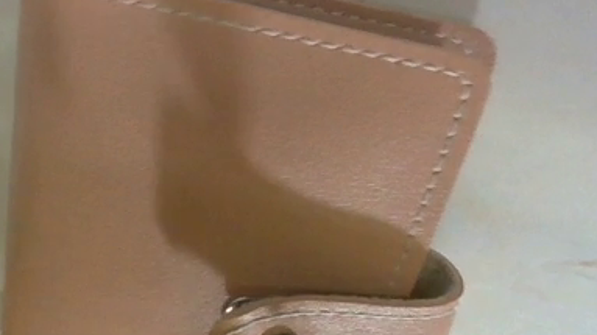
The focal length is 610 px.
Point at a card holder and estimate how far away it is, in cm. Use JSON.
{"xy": [239, 150], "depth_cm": 9.3}
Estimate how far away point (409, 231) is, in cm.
9.7
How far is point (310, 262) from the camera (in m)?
0.10
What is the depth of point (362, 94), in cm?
8.9
